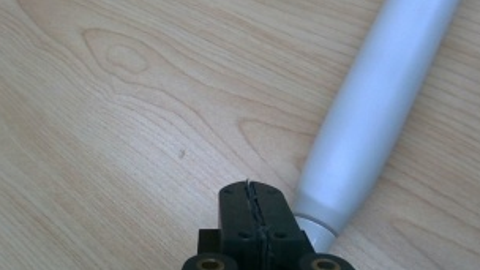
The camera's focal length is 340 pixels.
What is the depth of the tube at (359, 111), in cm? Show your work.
Actual size ≈ 2.4 cm
Opposite edges: (335, 99), (398, 131)
Apparent size = √((398 − 335)² + (131 − 99)²) = 71 px
Depth = focal length × actual size ÷ apparent size = 340 × 2.4 ÷ 71 = 11.5 cm
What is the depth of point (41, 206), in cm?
14.0
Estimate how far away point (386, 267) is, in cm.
11.3
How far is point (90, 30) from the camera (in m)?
0.173
